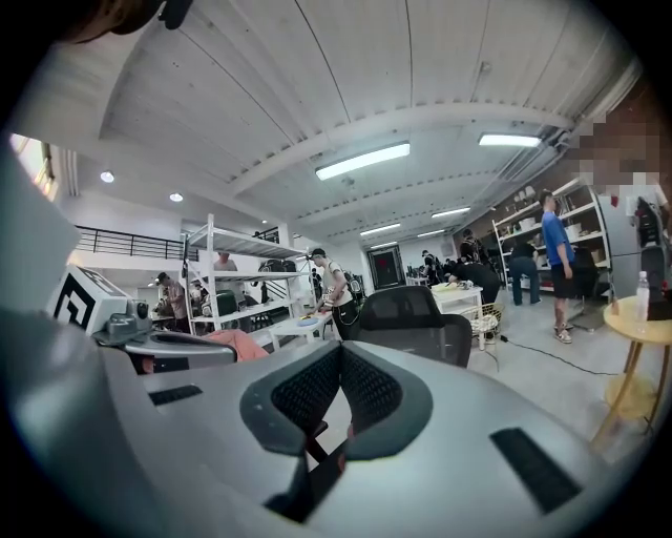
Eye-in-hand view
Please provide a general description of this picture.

A wide-angle view from a gripper shows a bright, white-ceilinged workspace with several people, shelving units, tables and a black chair.

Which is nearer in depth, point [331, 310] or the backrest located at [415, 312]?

backrest located at [415, 312]

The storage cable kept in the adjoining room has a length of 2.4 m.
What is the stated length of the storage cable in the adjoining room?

2.4 m

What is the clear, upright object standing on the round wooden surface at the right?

A plastic bottle

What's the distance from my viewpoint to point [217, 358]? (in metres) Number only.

0.11

